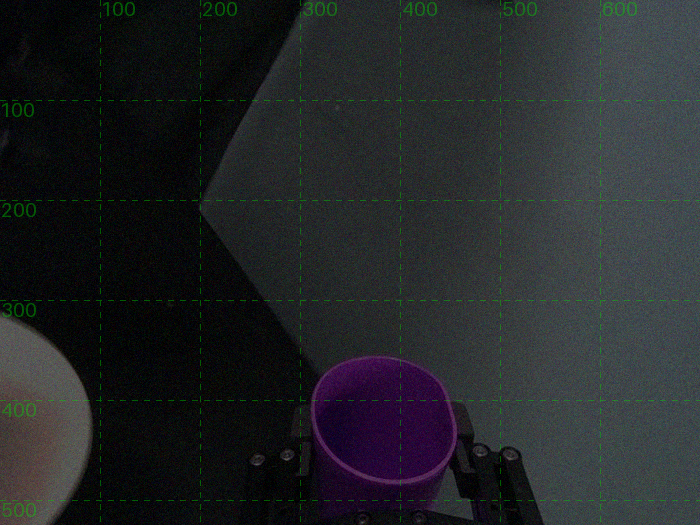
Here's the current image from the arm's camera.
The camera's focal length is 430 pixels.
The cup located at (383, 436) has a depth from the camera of 17 cm.
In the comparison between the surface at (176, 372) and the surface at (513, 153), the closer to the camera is the surface at (176, 372).
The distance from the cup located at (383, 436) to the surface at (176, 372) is 25 cm.
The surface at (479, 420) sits 69 cm from the camera.
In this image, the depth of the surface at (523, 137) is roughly 65 cm.
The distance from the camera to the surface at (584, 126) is 61 cm.
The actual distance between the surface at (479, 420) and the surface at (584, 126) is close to 47 cm.
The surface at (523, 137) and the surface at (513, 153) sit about 3 cm from each other.
